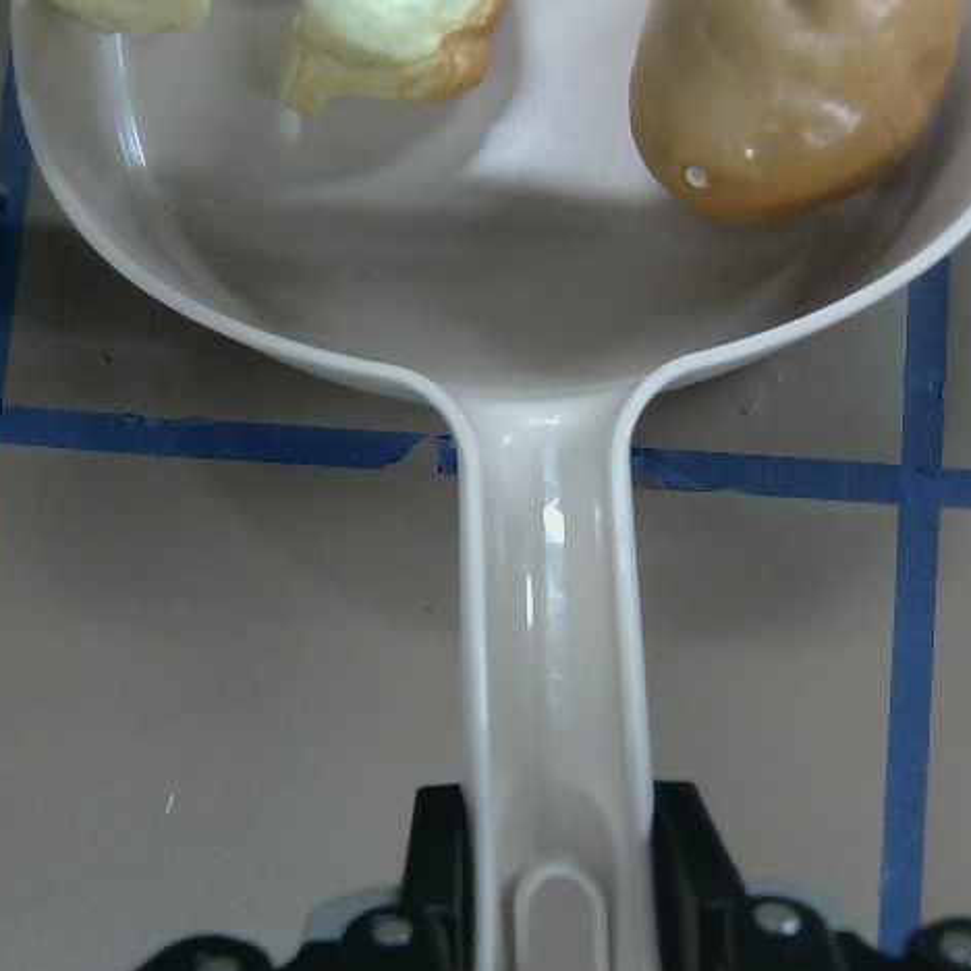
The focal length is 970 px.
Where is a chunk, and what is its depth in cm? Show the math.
Location: (389, 40)
Edges: (287, 57), (490, 57)
Apparent span = 490 - 287 = 203 px
Physical span ~ 4.8 cm
Distance = focal length * physical span / apparent span = 970 * 4.8 / 203 = 22.9 cm
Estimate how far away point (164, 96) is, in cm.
23.4
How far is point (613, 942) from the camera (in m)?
0.143
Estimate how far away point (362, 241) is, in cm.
23.5
